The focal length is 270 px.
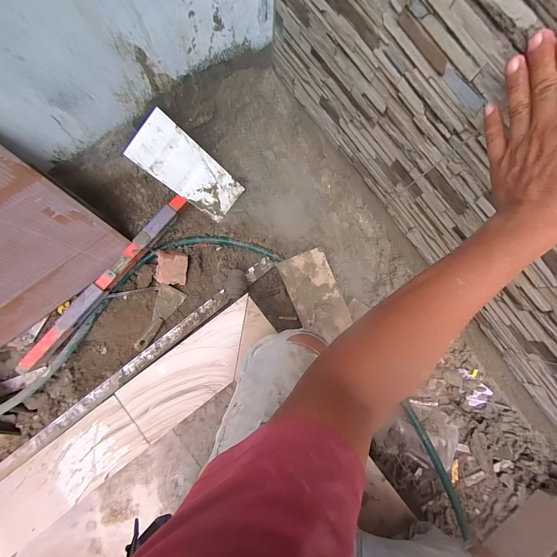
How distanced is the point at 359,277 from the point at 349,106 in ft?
1.263

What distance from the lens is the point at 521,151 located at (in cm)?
24.9

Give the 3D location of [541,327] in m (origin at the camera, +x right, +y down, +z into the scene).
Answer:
(0.430, 0.079, 0.449)

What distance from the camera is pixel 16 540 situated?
1.622 ft

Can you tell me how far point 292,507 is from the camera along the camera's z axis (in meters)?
0.150

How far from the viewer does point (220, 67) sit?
0.539 metres

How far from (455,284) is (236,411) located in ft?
1.063

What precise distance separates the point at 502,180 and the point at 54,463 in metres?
0.799

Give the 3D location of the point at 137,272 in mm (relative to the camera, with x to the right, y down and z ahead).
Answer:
(-348, -14, 677)

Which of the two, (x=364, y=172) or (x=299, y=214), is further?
(x=299, y=214)

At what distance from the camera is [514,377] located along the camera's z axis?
0.596 metres

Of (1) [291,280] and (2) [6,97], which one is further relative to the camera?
(1) [291,280]

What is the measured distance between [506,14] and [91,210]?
67.3 centimetres

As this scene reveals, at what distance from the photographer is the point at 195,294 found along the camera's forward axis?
70.1 centimetres

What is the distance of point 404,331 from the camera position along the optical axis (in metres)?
0.243

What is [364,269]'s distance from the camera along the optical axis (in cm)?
71.0

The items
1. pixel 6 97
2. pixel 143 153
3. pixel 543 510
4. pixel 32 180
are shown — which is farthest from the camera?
pixel 543 510

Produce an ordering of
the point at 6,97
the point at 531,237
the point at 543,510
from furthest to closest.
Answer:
the point at 543,510, the point at 6,97, the point at 531,237

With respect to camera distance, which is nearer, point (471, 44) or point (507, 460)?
point (471, 44)

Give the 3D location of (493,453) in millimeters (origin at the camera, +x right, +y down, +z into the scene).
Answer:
(549, 446, 701)

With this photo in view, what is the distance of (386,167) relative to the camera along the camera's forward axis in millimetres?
517

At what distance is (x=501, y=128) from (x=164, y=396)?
0.639 metres

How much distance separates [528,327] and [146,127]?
2.535 ft
